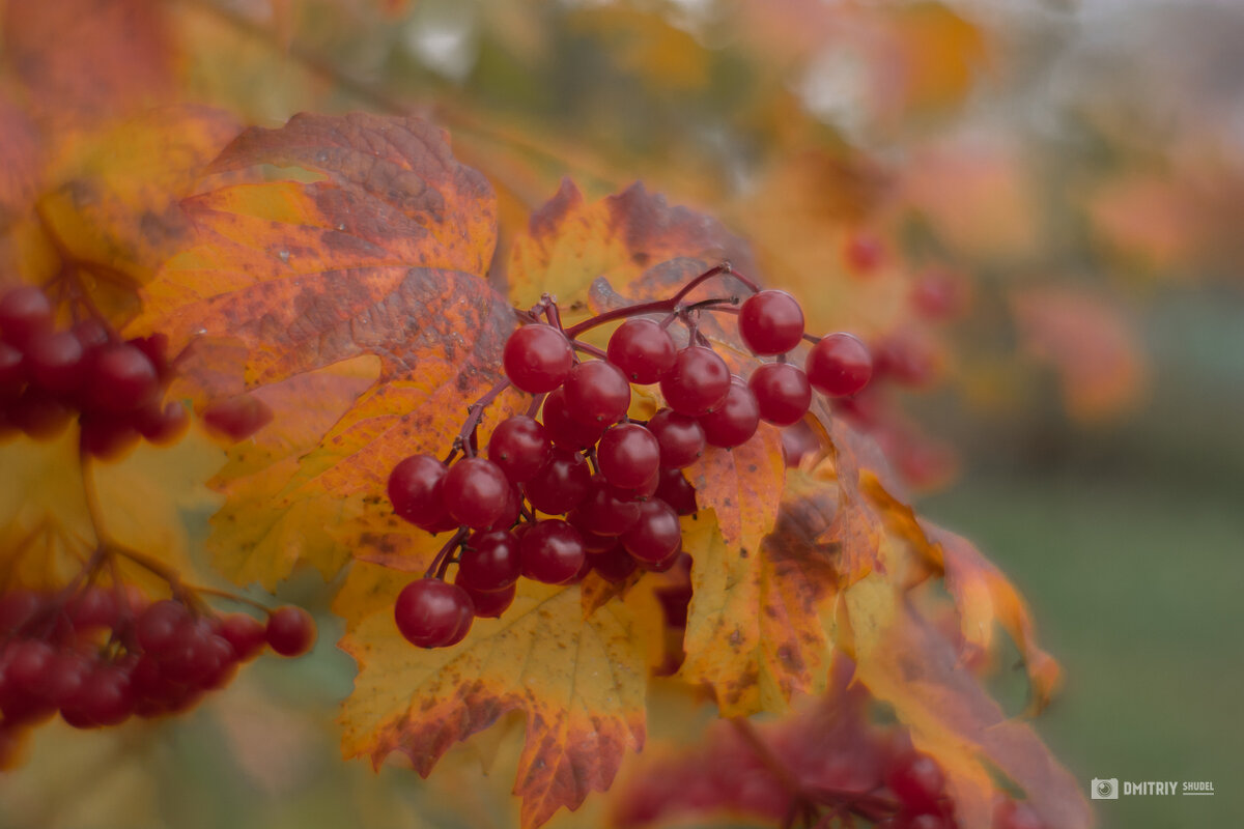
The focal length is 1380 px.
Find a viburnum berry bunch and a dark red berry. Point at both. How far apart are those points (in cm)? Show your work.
Viburnum berry bunch: at (597, 450), depth: about 15.7 cm
Dark red berry: at (433, 612), depth: about 15.7 cm
Difference in the image plane: about 2.6 cm
Depth difference = 15.7 - 15.7 = 0.0 cm
Distance = sqrt(difference in the image plane^2 + depth difference^2) = sqrt(2.6^2 + 0.0^2) = 2.6 cm
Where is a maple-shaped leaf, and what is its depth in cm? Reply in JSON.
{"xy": [324, 316], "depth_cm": 15.8}
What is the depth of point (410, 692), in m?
0.183
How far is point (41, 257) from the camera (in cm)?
20.4
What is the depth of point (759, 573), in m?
0.180
